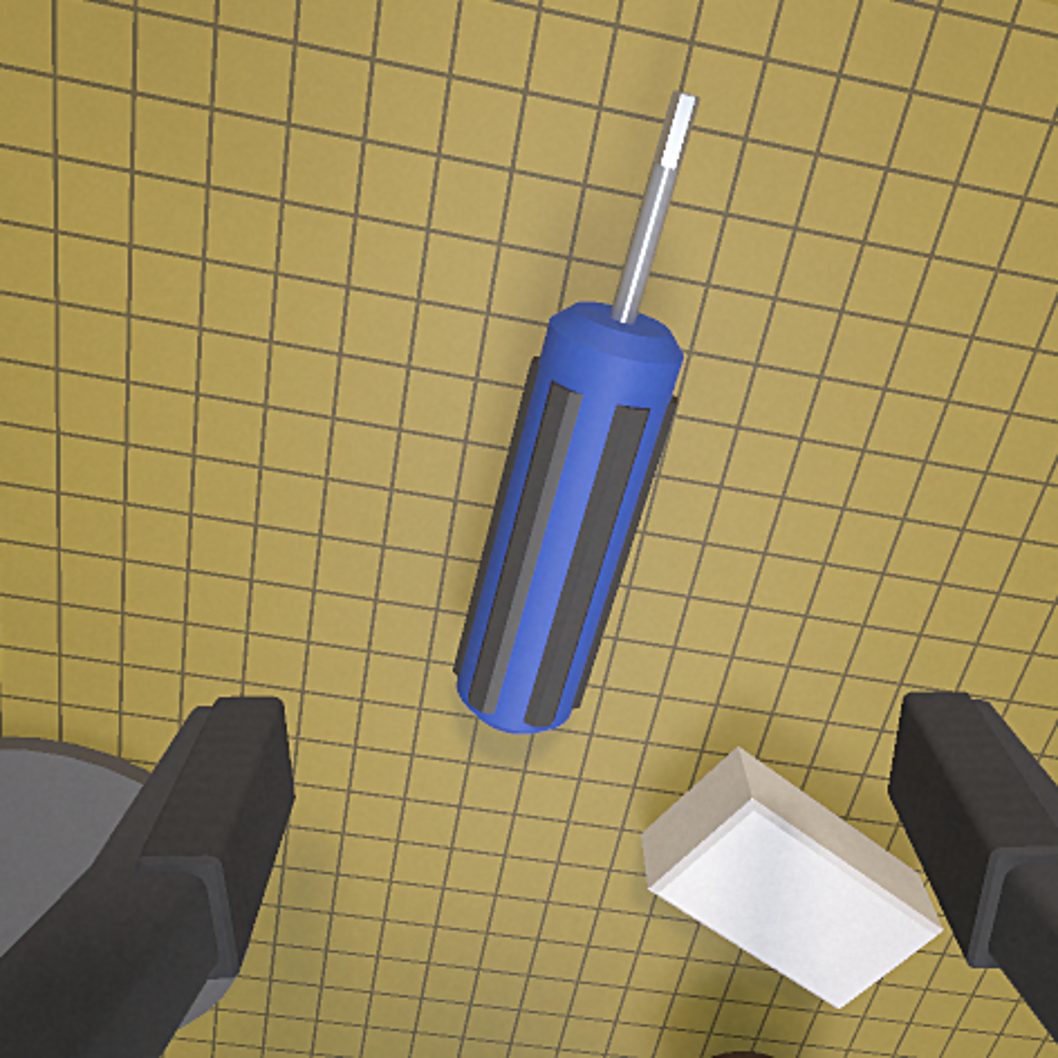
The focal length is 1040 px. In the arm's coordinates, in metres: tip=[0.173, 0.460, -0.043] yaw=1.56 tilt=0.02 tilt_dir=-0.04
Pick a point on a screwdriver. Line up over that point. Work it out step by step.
Screwdriver: at (574, 485)
Where the gripper would land: (579, 552)
Gap right in the picture ~ -0.001 m
Gap up in the picture ~ 0.011 m
Picture right, in the arm's axes = (cos(yaw), sin(yaw)) = (cos(1.56), sin(1.56)) = (0.011, 1.000)
Picture up, in the arm's axes = (-sin(yaw), cos(yaw)) = (-1.000, 0.011)
Move = gap right * picture right + gap up * picture up = -0.001 * (0.011, 1.000) + 0.011 * (-1.000, 0.011) = (-0.011, -0.001) m
Goal = tip + move = (0.173, 0.460) + (-0.011, -0.001) = (0.162, 0.459) m
Length of the move = sqrt((-0.011)**2 + (-0.001)**2) = 0.011 m
Lined up before moving (within 0.02 m)? 0.011 < 0.02, so yes
